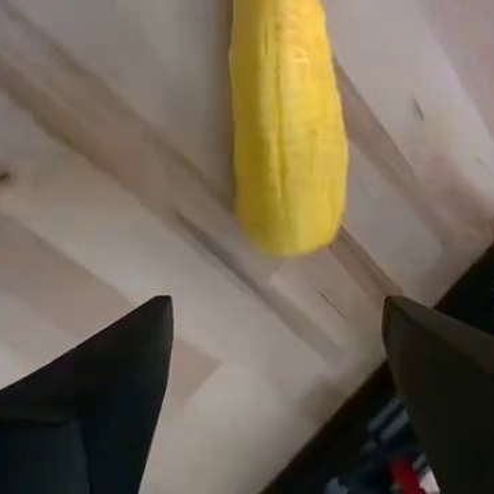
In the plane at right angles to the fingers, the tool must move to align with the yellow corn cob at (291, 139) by 0.5 centimeters right and 3.5 centimeters up.
